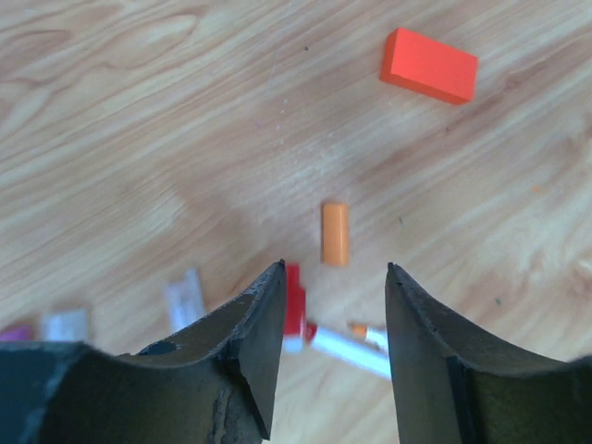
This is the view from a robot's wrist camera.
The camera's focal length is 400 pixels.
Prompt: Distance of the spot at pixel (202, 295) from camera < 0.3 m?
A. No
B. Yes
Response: B

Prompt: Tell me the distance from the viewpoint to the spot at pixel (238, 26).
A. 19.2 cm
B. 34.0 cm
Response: A

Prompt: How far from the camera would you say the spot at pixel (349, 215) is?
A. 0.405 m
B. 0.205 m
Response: B

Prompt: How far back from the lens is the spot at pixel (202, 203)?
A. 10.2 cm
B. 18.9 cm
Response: B

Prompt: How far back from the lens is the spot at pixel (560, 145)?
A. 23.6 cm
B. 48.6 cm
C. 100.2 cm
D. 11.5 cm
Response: A

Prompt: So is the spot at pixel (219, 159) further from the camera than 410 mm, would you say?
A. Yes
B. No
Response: B

